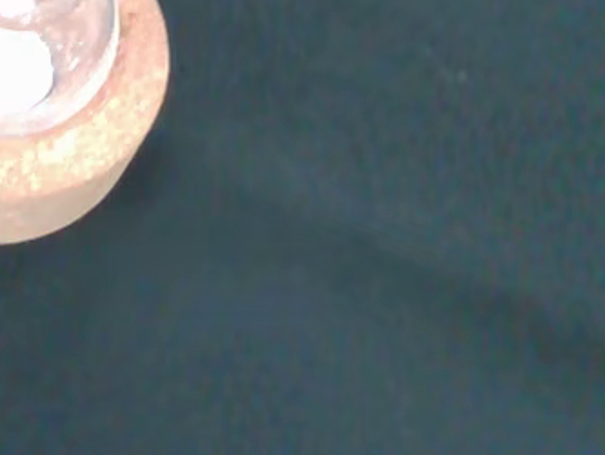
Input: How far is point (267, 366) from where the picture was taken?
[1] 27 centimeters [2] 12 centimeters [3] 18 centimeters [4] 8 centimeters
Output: 1
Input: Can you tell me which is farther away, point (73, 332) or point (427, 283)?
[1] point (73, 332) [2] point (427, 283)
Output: 2
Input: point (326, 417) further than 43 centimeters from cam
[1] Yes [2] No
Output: 2
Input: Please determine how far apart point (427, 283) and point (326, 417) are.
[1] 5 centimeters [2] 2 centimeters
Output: 1
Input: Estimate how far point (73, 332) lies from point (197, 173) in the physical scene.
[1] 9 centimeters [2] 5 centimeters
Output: 2
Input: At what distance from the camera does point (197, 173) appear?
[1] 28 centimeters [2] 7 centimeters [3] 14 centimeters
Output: 1
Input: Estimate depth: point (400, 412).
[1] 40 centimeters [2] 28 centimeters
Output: 2
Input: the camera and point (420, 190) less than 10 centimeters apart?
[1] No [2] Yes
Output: 1
